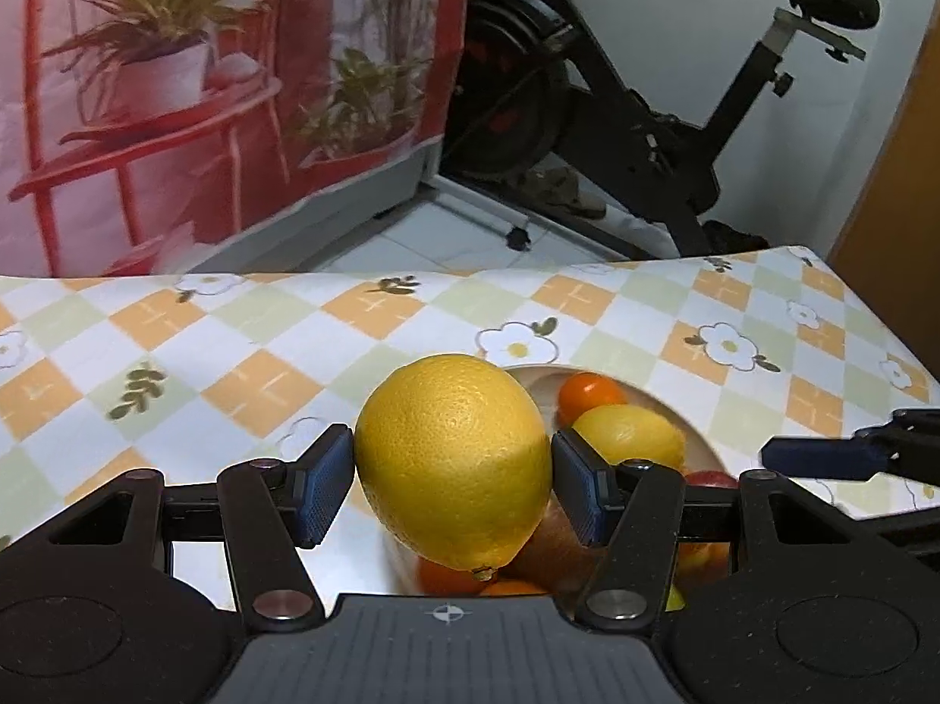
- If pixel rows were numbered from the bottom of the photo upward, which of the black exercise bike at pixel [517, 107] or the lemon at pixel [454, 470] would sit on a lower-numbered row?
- the lemon
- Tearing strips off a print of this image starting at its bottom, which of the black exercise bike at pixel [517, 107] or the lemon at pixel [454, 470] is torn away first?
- the lemon
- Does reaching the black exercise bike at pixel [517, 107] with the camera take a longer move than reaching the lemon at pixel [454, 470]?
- yes
